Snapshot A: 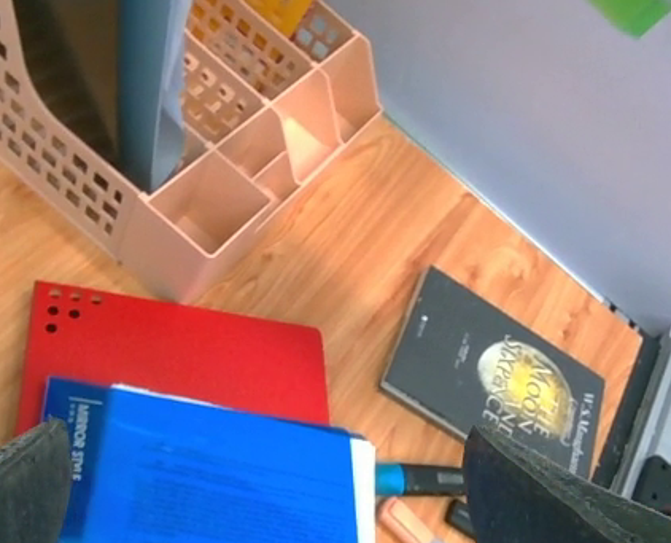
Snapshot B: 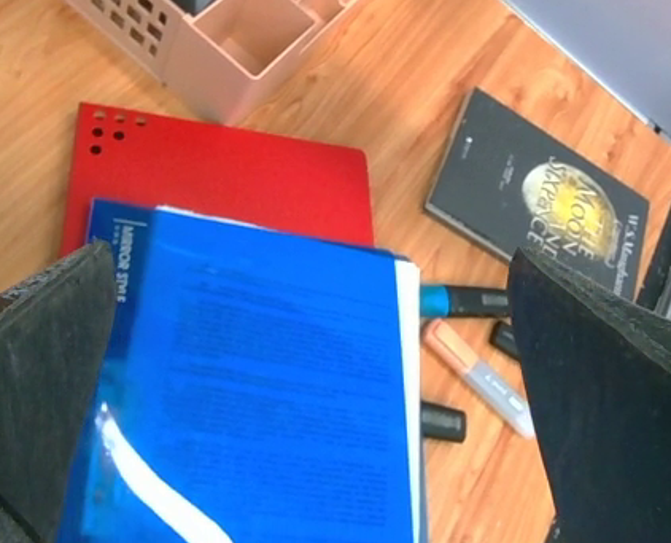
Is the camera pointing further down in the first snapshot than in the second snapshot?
No

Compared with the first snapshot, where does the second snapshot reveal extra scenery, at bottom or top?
Bottom

